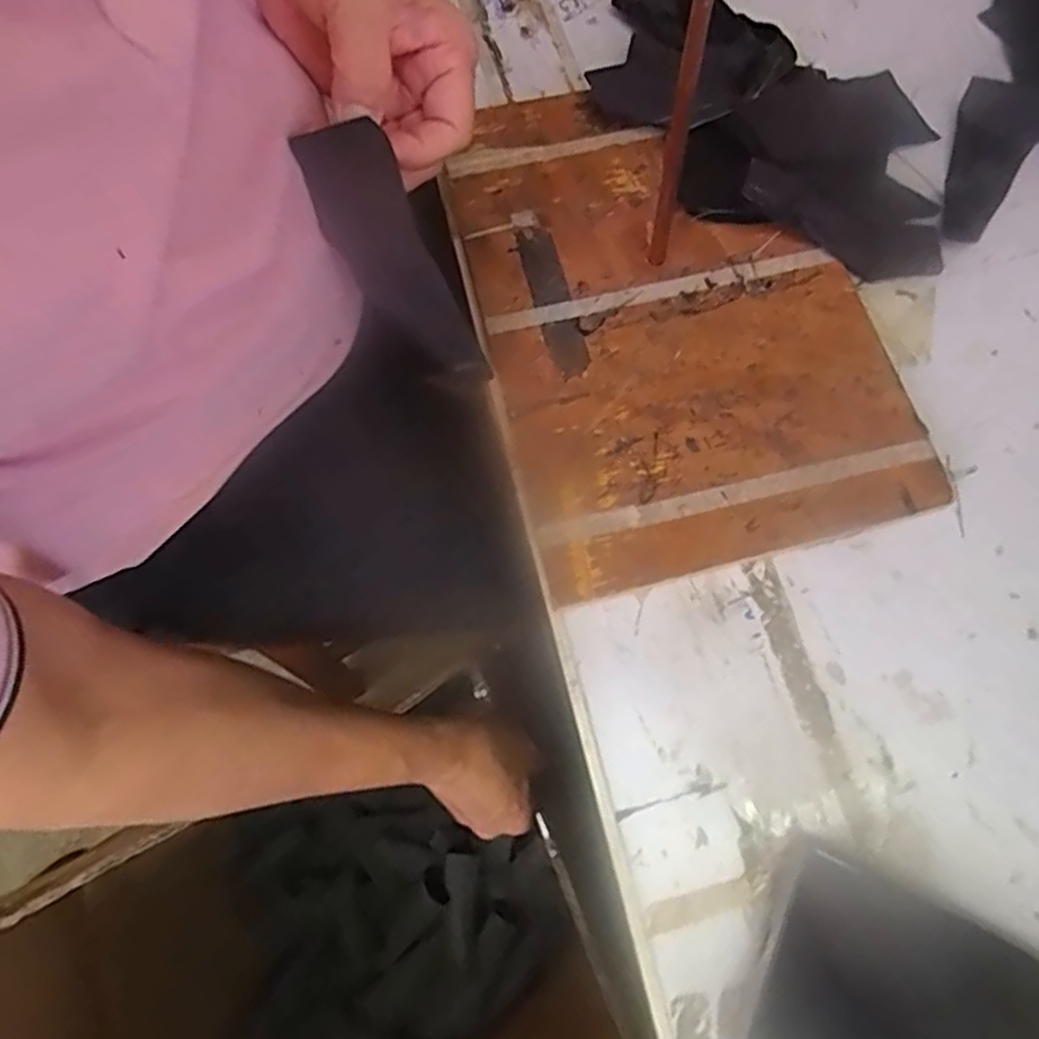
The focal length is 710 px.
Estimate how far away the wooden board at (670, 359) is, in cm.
34.2
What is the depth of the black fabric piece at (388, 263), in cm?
29.8
